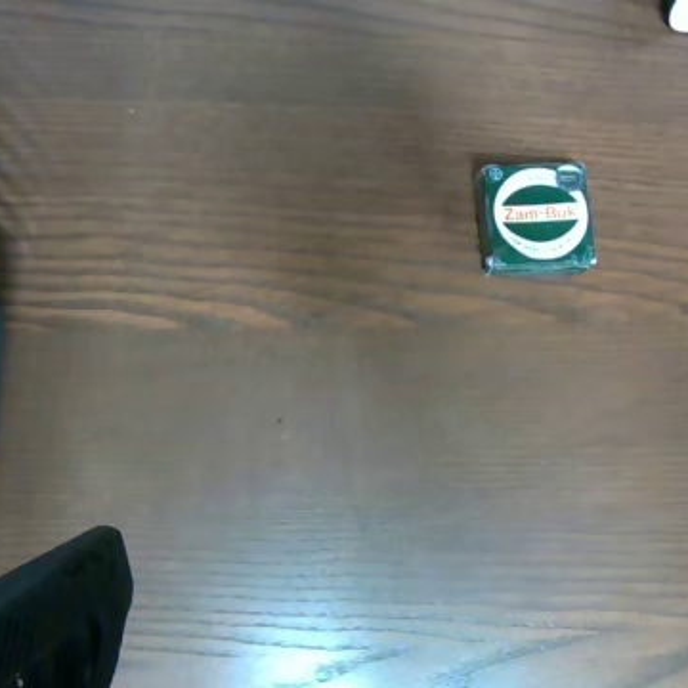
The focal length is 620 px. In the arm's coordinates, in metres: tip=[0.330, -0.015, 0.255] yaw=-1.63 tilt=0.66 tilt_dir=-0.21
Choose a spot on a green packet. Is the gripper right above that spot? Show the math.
Green packet: pixel (536, 218)
Spot straight below the gripper: (369, 493)
Gap right in the picture ≈ 0.093 m
Gap up in the picture ≈ 0.157 m
Picture right, in the arm's axes = (cos(yaw), sin(yaw)) = (cos(-1.63), sin(-1.63)) = (-0.059, -0.998)
Picture up, in the arm's axes = (-sin(yaw), cos(yaw)) = (0.998, -0.059)
Move = gap right · picture right + gap up · picture up = 0.093 · (-0.059, -0.998) + 0.157 · (0.998, -0.059) = (0.151, -0.102) m
Target = tip + move = (0.330, -0.015) + (0.151, -0.102) = (0.481, -0.117) m
Distance to move = √(0.151² + (-0.102)²) = 0.182 m
Lined up (within 0.02 m)? 0.182 ≥ 0.02, so no
